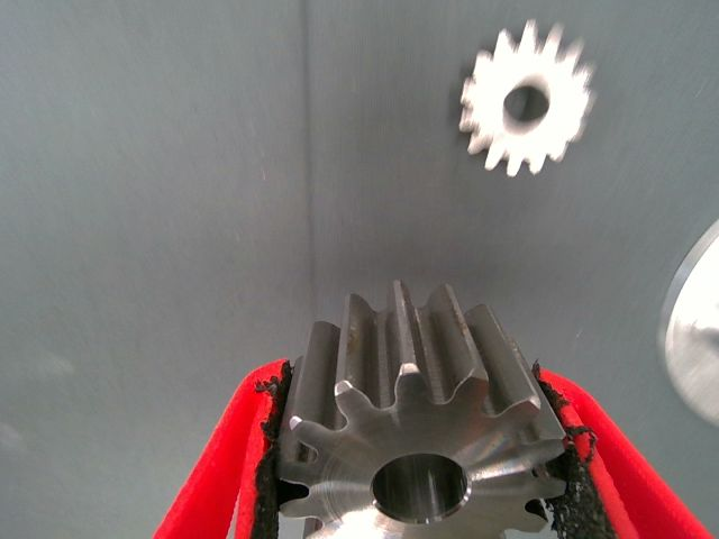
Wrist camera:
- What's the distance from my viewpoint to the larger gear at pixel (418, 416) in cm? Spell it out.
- Seven centimetres.
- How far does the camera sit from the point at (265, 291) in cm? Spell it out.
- Twenty centimetres.
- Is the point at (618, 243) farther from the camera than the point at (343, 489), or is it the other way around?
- The point at (618, 243).
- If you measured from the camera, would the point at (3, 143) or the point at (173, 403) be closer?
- The point at (3, 143).
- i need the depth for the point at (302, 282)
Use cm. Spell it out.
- Twenty centimetres.
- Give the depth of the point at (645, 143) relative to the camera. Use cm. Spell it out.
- Seventeen centimetres.
